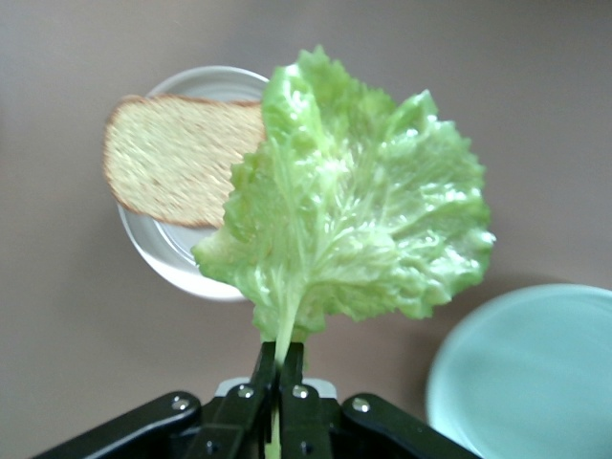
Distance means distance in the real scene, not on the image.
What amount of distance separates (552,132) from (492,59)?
0.238 feet

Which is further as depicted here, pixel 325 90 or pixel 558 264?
pixel 558 264

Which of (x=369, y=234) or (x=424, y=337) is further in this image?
(x=424, y=337)

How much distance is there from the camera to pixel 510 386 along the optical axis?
30.3 cm

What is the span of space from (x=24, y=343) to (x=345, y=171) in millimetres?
468

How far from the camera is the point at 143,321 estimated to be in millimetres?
380

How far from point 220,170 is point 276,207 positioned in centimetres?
17.9

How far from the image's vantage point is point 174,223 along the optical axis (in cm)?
32.1

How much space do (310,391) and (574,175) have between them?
0.278m

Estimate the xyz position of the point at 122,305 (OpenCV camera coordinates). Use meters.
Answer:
(-0.194, 0.078, 0.384)

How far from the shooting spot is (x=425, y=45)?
296mm

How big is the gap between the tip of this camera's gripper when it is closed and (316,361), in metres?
0.191

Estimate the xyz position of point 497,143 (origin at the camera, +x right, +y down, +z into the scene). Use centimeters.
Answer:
(15.0, -6.9, 29.2)

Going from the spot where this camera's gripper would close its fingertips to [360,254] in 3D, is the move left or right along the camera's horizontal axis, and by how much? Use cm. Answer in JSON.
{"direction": "right", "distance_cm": 2.9}

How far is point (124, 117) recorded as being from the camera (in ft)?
1.001

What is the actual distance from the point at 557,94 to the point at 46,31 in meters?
0.471

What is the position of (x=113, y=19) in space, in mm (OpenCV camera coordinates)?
(-187, -203, 351)

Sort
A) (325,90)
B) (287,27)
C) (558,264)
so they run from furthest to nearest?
(287,27) → (558,264) → (325,90)

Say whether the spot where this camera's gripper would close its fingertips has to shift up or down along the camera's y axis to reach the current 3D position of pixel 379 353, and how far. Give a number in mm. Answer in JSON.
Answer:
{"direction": "down", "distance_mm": 49}

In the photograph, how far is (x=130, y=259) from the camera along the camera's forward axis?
0.376 m

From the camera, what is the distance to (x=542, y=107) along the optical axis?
11.12 inches

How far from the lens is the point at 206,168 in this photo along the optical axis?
297 mm

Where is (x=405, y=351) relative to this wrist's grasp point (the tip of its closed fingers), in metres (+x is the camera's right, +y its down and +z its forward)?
(0.096, 0.046, 0.160)

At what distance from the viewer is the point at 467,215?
0.446ft

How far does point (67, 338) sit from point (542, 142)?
19.67 inches

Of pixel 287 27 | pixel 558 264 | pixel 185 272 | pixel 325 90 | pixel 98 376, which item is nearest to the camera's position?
pixel 325 90
